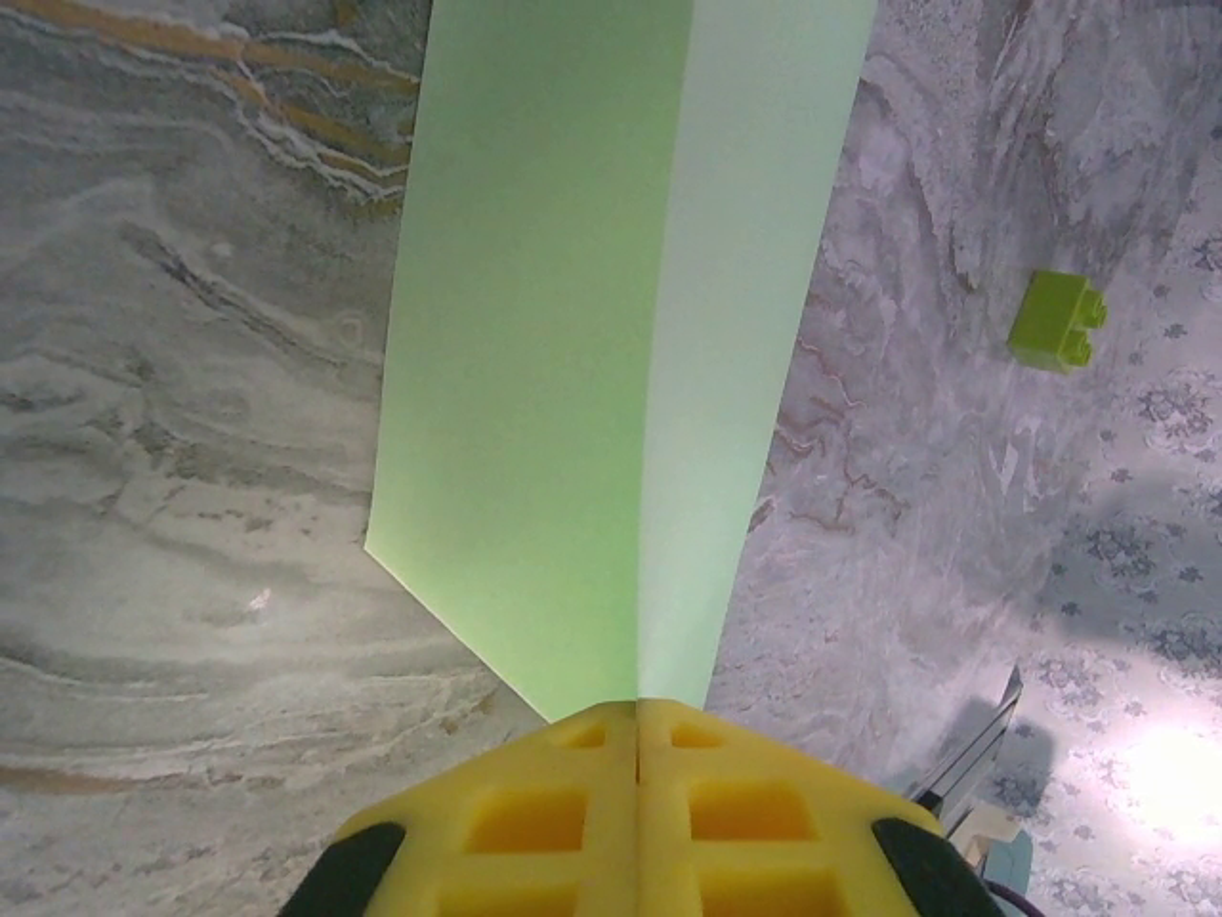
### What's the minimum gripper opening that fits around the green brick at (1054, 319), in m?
0.028 metres

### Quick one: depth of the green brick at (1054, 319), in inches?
11.3 inches

